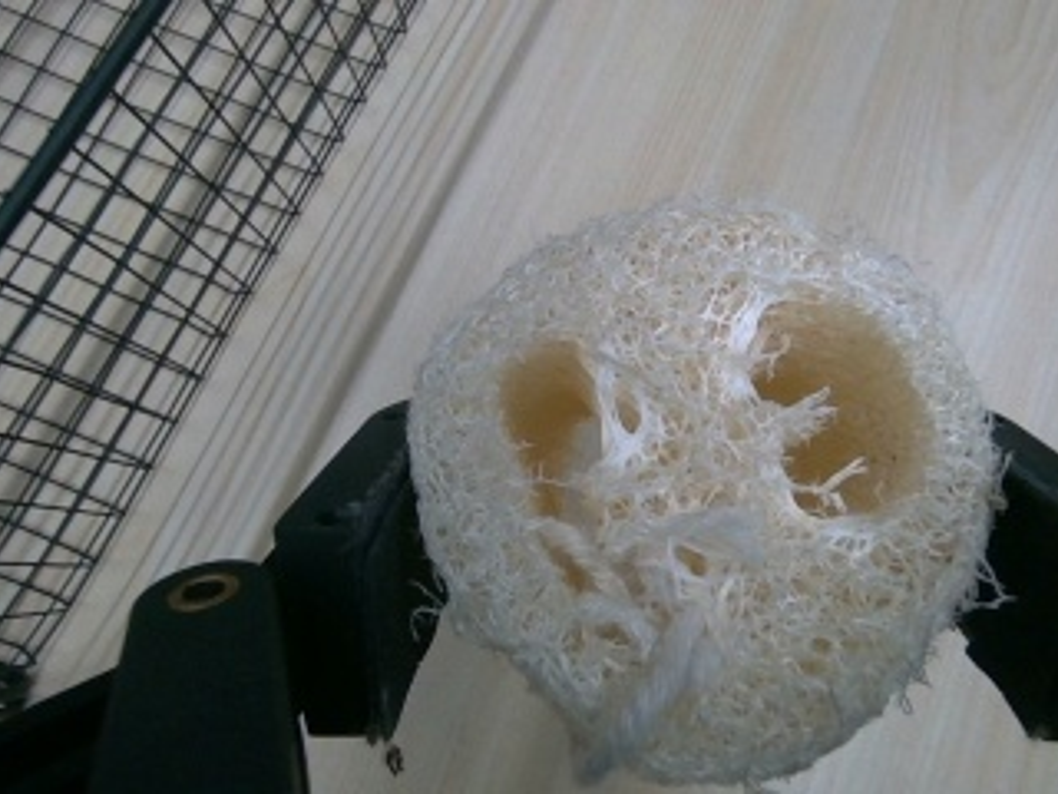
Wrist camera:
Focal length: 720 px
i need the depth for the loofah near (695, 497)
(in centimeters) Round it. 6 cm
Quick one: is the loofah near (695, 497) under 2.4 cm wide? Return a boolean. False
